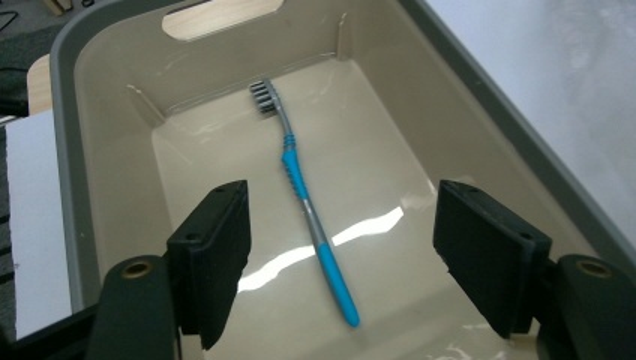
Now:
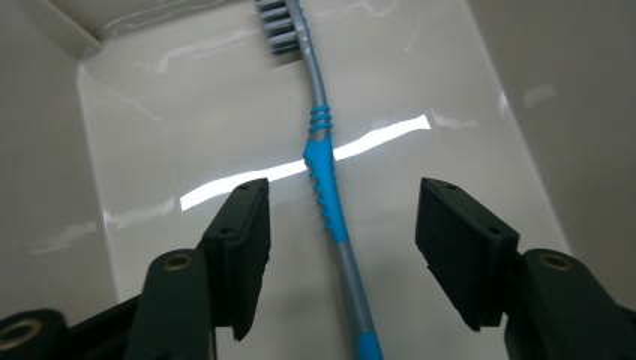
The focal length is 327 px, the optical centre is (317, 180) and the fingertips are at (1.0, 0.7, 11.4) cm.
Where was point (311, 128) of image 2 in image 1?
[284, 145]
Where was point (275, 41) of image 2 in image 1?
[261, 105]
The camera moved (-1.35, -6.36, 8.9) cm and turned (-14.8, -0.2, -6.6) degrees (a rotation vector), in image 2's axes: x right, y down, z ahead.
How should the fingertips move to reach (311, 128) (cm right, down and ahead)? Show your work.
In image 1: (284, 145)
Lens distortion: small
Without the rotation = (284, 145) rotated by (14.8, 0.2, 6.6) degrees = (293, 51)
Disparity in y = 51 - 128 = -77 px
Pixels from centre = 51 - 180 = -129 px
Depth = (focal length * move down - pixels from centre * move ahead) / disparity = (327 * (-6.36) - (-129) * 8.9) / (-77) = (-2079.72 - (-1148.1)) / (-77) = -931.62 / (-77) = 12.1 cm
Right of the camera = (x - centre x) * depth / focal length = (311 - 317) * 12.1 / 327 = -0.2 cm
Down from the camera = (y - centre y) * depth / focal length = (128 - 180) * 12.1 / 327 = -1.9 cm
From the fingertips = (right, down, depth) - fingertips = (-0.2, -1.9, 12.1) - (1.0, 0.7, 11.4) = (-1.2, -2.6, 0.7) cm
Between the fingers? no
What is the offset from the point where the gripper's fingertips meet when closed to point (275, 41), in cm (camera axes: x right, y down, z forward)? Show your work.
In image 1: (261, 105)
Lens distortion: small
Without the rotation = (261, 105) rotated by (14.8, 0.2, 6.6) degrees = (272, 2)
Disparity in y = 2 - 41 = -39 px
Pixels from centre = 2 - 180 = -178 px
Depth = (focal length * move down - pixels from centre * move ahead) / disparity = (327 * (-6.36) - (-178) * 8.9) / (-39) = (-2079.72 - (-1584.2)) / (-39) = -495.52 / (-39) = 12.7 cm
Right of the camera = (x - centre x) * depth / focal length = (275 - 317) * 12.7 / 327 = -1.6 cm
Down from the camera = (y - centre y) * depth / focal length = (41 - 180) * 12.7 / 327 = -5.4 cm
From the fingertips = (right, down, depth) - fingertips = (-1.6, -5.4, 12.7) - (1.0, 0.7, 11.4) = (-2.6, -6.1, 1.3) cm
Between the fingers? no
